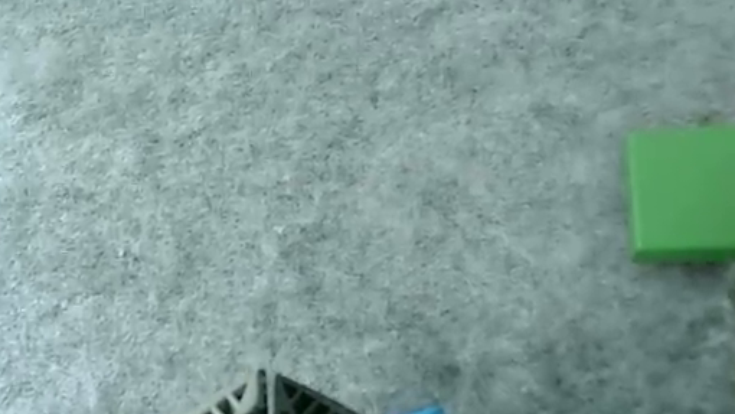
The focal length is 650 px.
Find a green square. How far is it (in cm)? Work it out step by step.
Pixel: (712, 192)
Endpoints: (707, 128), (713, 260)
Size in pixels = √((713 - 707)² + (260 - 128)²) = 132 px
True size ≈ 3.5 cm
Distance = focal length · true size / size in pixels = 650 · 3.5 / 132 = 17.2 cm
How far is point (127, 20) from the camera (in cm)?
24.9
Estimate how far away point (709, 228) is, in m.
0.158
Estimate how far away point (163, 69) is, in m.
0.236
